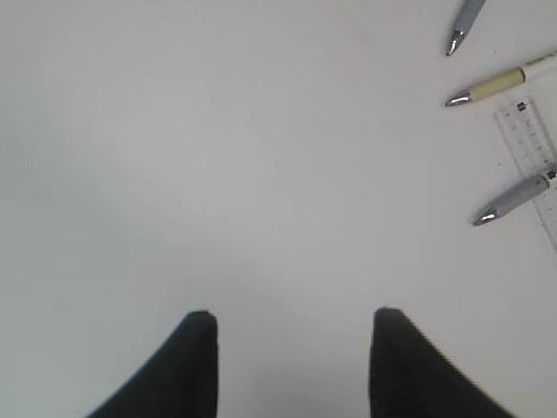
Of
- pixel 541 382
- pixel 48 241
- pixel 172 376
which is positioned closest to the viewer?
pixel 172 376

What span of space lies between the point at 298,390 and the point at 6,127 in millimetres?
247

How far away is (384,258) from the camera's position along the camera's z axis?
390 mm

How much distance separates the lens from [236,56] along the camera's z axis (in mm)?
384

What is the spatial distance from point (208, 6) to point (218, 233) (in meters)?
0.147

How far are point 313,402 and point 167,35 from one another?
0.833 feet

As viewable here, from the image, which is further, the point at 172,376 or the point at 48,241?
the point at 48,241

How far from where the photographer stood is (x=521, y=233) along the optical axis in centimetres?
39.8

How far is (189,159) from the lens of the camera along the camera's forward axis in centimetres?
37.9

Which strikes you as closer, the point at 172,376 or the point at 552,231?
the point at 172,376

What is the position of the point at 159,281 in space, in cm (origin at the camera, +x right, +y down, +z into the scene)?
(-7.5, 4.6, 37.6)

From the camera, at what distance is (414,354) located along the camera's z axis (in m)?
0.097

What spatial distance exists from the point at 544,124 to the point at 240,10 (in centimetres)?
21.9

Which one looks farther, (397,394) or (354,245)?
(354,245)

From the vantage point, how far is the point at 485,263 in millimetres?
396

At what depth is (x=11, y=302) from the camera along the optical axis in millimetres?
367

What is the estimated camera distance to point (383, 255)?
0.389m

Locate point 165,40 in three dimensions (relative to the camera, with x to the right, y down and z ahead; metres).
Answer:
(-0.073, -0.108, 0.380)

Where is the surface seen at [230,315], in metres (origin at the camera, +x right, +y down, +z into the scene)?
(-0.031, 0.068, 0.379)

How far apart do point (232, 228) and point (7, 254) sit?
0.138 m

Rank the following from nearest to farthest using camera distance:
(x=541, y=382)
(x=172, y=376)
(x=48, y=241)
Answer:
(x=172, y=376)
(x=48, y=241)
(x=541, y=382)

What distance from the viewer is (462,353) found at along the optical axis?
15.50 inches

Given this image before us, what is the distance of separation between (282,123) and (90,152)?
0.402ft
